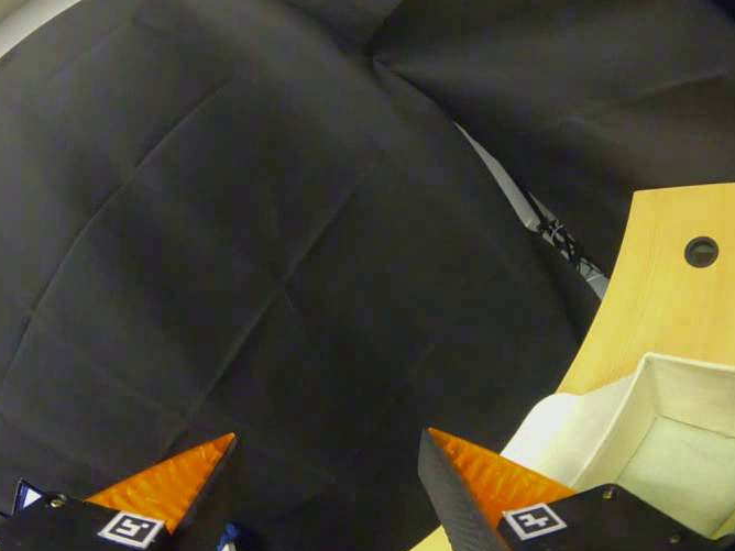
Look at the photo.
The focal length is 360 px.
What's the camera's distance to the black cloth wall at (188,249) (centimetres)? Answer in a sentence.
The black cloth wall at (188,249) lies at roughly 59.5 centimetres from the camera.
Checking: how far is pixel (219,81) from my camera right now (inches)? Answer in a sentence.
Measured from the camera, pixel (219,81) is 23.7 inches away.
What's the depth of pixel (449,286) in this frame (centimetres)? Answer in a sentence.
Looking through the camera, pixel (449,286) is about 78.2 centimetres away.
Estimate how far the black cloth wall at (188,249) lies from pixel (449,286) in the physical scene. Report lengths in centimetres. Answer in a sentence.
The distance from pixel (449,286) to the black cloth wall at (188,249) is 54.2 centimetres.
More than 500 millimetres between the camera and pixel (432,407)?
Yes.
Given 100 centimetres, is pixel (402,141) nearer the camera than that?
Yes.
